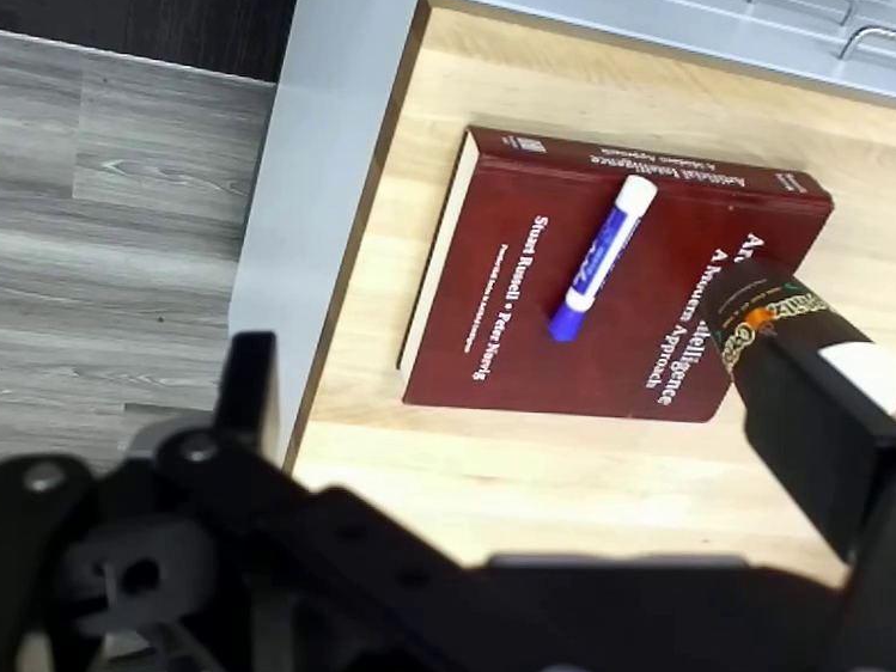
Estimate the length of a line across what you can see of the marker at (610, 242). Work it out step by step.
Physical size: about 12.1 cm
Edges: (559, 340), (645, 178)
Size in pixels = sqrt((645 - 559)^2 + (340 - 178)^2) = 183 px
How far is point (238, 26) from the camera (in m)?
1.35
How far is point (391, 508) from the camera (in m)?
0.73
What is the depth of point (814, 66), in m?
0.59
